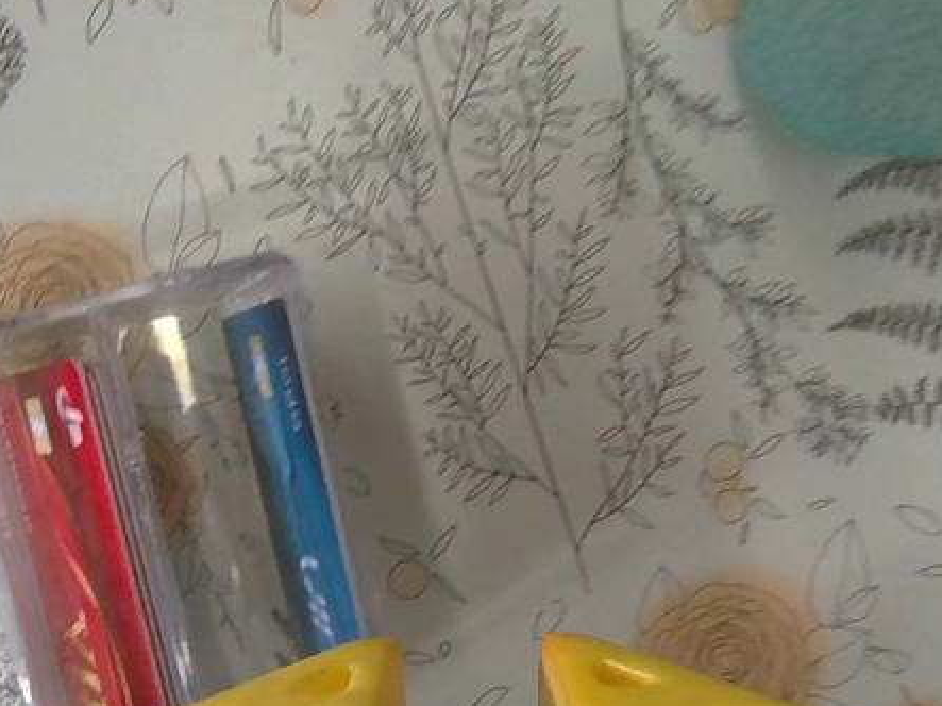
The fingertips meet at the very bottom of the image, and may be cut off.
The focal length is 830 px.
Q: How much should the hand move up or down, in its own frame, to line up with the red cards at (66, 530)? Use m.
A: 0.023 down
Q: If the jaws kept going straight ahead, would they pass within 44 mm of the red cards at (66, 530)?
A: No
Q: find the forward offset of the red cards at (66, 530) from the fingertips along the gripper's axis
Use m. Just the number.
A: 0.058
